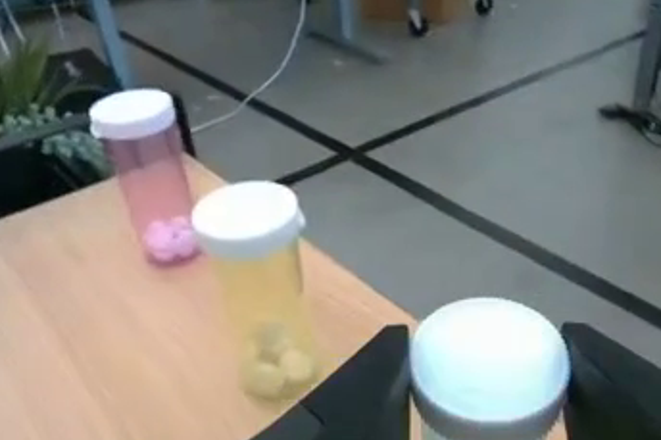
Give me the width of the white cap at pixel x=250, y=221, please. 2.5 cm
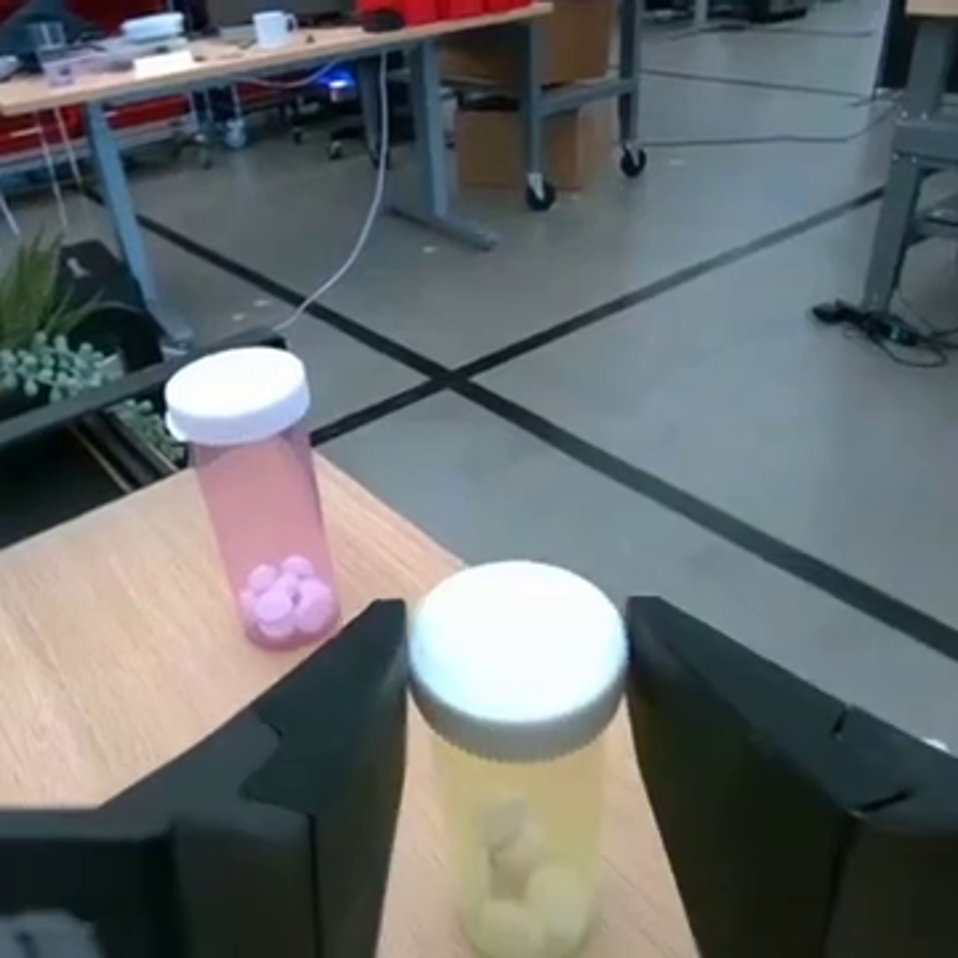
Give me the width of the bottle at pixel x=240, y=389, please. 2.3 cm
